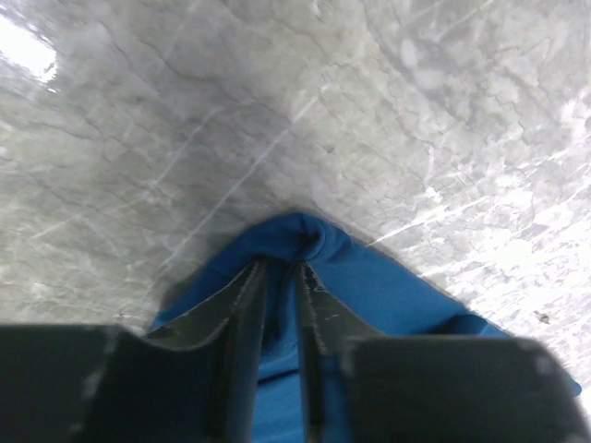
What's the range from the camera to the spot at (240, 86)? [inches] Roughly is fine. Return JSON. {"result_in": 4}
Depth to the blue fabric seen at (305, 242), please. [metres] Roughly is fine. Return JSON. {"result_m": 0.15}
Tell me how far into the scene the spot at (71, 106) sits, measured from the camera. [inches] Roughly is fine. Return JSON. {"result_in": 4}
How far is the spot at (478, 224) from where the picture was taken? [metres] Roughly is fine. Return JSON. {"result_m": 0.19}
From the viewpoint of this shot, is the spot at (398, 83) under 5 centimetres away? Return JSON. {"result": false}
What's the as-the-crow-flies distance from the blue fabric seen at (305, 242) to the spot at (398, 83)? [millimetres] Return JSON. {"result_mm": 69}
